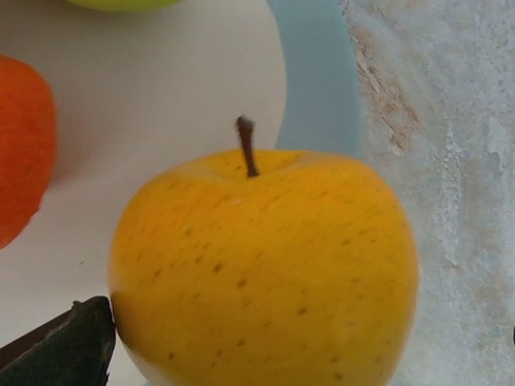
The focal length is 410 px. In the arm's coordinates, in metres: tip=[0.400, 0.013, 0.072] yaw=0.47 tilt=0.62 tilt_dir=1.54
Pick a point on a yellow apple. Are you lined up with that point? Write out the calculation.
Yellow apple: pixel (265, 282)
Spot straight below the gripper: (316, 318)
Offset right in the image ≈ -0.014 m
Offset up in the image ≈ 0.012 m
Image right, in the arm's axes = (cos(yaw), sin(yaw)) = (cos(0.47), sin(0.47)) = (0.892, 0.453)
Image up, in the arm's axes = (-sin(yaw), cos(yaw)) = (-0.453, 0.892)
Move = offset right × image right + offset up × image up = -0.014 × (0.892, 0.453) + 0.012 × (-0.453, 0.892) = (-0.018, 0.004) m
Goal = tip + move = (0.400, 0.013) + (-0.018, 0.004) = (0.382, 0.017) m
Length of the move = √((-0.018)² + 0.004²) = 0.018 m
Lined up (within 0.02 m)? 0.018 < 0.02, so yes
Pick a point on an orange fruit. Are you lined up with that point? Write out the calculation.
Orange fruit: pixel (3, 167)
Spot straight below the gripper: (316, 318)
Offset right in the image ≈ -0.068 m
Offset up in the image ≈ 0.034 m
Image right, in the arm's axes = (cos(yaw), sin(yaw)) = (cos(0.47), sin(0.47)) = (0.892, 0.453)
Image up, in the arm's axes = (-sin(yaw), cos(yaw)) = (-0.453, 0.892)
Move = offset right × image right + offset up × image up = -0.068 × (0.892, 0.453) + 0.034 × (-0.453, 0.892) = (-0.076, 0.000) m
Goal = tip + move = (0.400, 0.013) + (-0.076, 0.000) = (0.324, 0.013) m
Length of the move = √((-0.076)² + 0.000²) = 0.076 m
Lined up (within 0.02 m)? 0.076 ≥ 0.02, so no
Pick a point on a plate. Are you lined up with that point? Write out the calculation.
Plate: pixel (314, 73)
Spot straight below the gripper: (316, 318)
Offset right in the image ≈ 0.021 m
Offset up in the image ≈ 0.078 m
Image right, in the arm's axes = (cos(yaw), sin(yaw)) = (cos(0.47), sin(0.47)) = (0.892, 0.453)
Image up, in the arm's axes = (-sin(yaw), cos(yaw)) = (-0.453, 0.892)
Move = offset right × image right + offset up × image up = 0.021 × (0.892, 0.453) + 0.078 × (-0.453, 0.892) = (-0.017, 0.079) m
Goal = tip + move = (0.400, 0.013) + (-0.017, 0.079) = (0.383, 0.092) m
Length of the move = √((-0.017)² + 0.079²) = 0.081 m
Lined up (within 0.02 m)? 0.081 ≥ 0.02, so no
